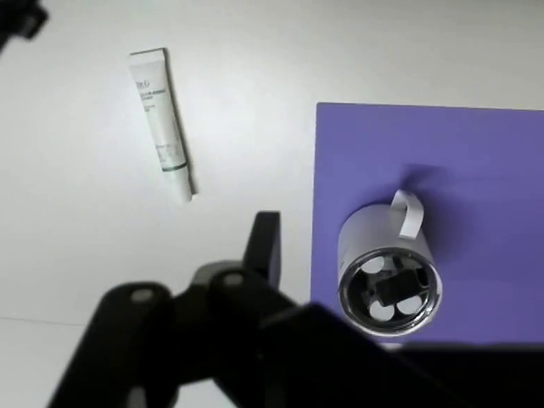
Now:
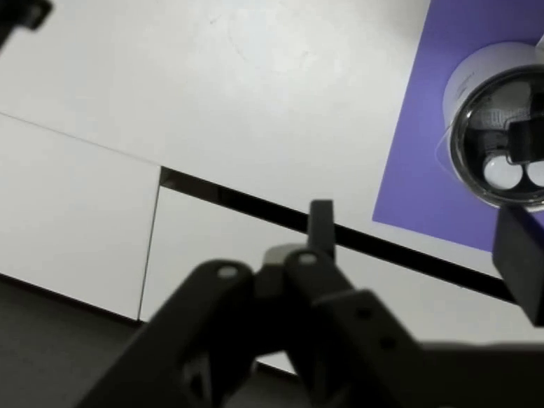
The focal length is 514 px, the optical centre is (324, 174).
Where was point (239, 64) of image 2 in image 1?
[186, 250]
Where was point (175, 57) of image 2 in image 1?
[135, 253]
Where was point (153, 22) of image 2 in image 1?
[114, 233]
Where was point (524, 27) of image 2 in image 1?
[381, 189]
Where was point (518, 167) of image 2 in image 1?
[391, 306]
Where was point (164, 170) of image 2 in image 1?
hidden
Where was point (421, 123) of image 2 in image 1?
[328, 265]
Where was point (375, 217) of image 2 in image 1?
hidden
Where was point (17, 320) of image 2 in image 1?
out of view
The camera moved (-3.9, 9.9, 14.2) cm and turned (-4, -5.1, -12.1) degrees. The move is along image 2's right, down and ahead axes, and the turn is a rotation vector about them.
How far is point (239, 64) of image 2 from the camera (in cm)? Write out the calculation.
In image 1: (186, 250)
Lens distortion: small
Without the rotation = (186, 250) rotated by (4, 5.1, 12.1) degrees = (226, 188)
Disparity in y = 188 - 64 = 124 px
Pixels from centre = 188 - 174 = 14 px
Depth = (focal length * move down - pixels from centre * move ahead) / disparity = (514 * 9.9 - 14 * 14.2) / 124 = (5088.6 - 198.8) / 124 = 4889.8 / 124 = 39.4 cm
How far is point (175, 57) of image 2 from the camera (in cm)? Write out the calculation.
In image 1: (135, 253)
Lens distortion: small
Without the rotation = (135, 253) rotated by (4, 5.1, 12.1) degrees = (178, 180)
Disparity in y = 180 - 57 = 123 px
Pixels from centre = 180 - 174 = 6 px
Depth = (focal length * move down - pixels from centre * move ahead) / disparity = (514 * 9.9 - 6 * 14.2) / 123 = (5088.6 - 85.2) / 123 = 5003.4 / 123 = 40.7 cm
